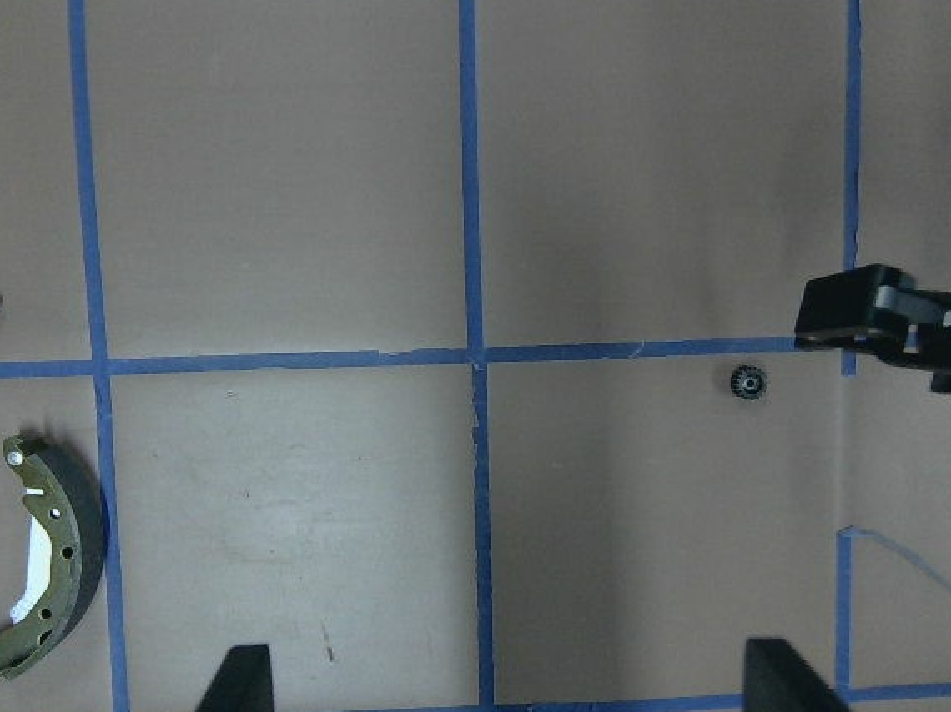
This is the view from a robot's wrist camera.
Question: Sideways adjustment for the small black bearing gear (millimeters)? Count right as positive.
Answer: 180

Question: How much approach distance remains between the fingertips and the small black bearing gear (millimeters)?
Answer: 342

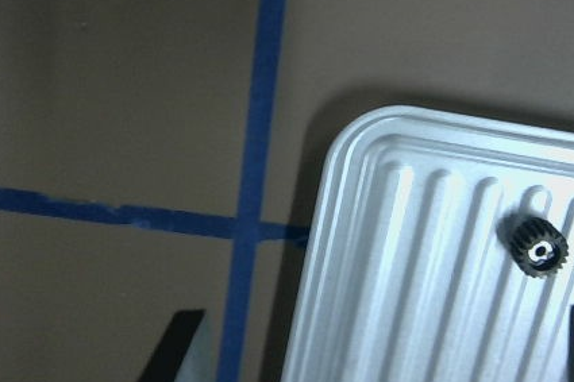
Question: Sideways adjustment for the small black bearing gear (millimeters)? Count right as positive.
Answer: 68

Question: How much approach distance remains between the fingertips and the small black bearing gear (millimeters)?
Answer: 90

